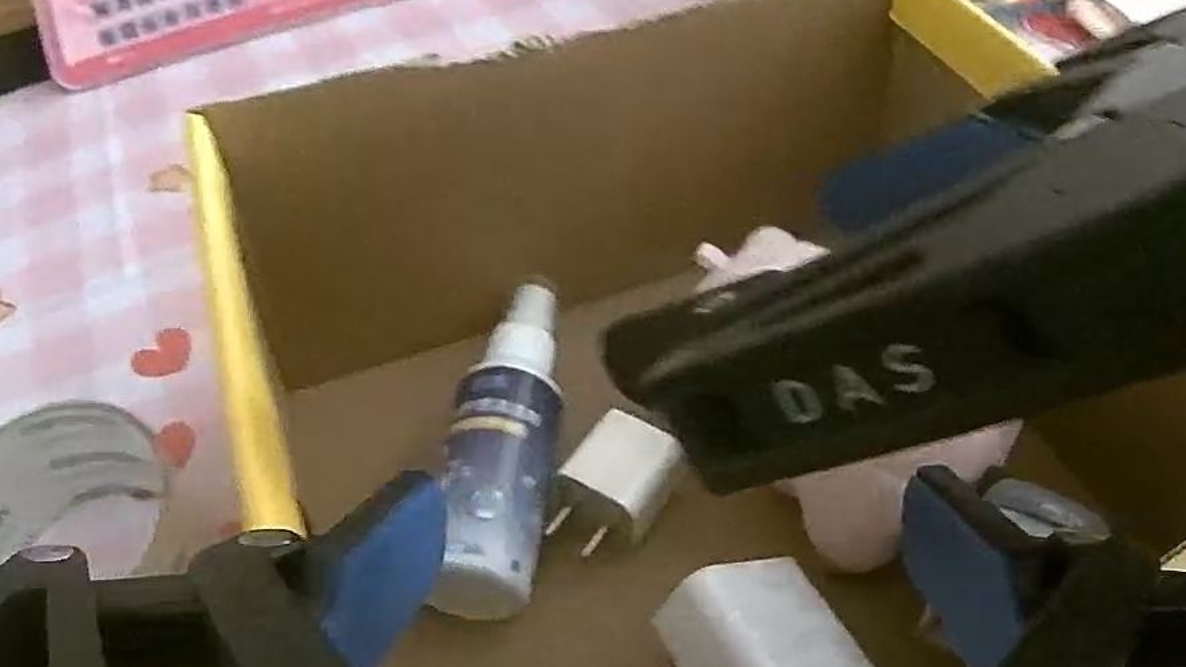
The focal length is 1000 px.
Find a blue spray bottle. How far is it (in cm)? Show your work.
Pixel: (498, 449)
Opposite edges: (444, 441), (559, 461)
Span in the image = sqrt((559 - 444)**2 + (461 - 441)**2) = 117 px
True span ~ 3.4 cm
Depth = focal length * true span / span in the image = 1000 * 3.4 / 117 = 29.1 cm
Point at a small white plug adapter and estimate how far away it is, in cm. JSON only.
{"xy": [619, 478], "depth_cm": 27.9}
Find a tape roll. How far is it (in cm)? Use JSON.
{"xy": [47, 482], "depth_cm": 27.3}
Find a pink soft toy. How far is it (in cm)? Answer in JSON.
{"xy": [857, 516], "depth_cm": 26.0}
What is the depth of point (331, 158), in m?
0.279
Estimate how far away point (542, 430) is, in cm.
28.9
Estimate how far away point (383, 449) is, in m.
0.314
